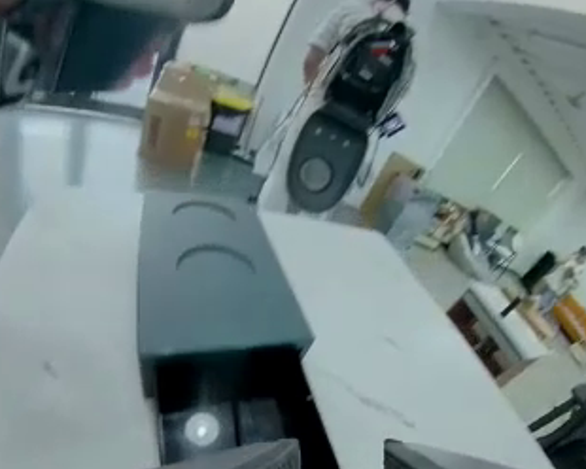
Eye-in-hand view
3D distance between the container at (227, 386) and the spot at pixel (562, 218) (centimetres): 671.0
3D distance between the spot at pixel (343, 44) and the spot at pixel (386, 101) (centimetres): 30.5
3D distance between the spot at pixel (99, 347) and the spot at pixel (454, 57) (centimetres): 386.4
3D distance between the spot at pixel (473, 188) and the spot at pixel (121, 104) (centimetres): 480.3
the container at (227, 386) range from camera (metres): 0.235
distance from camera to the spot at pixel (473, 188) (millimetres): 4066
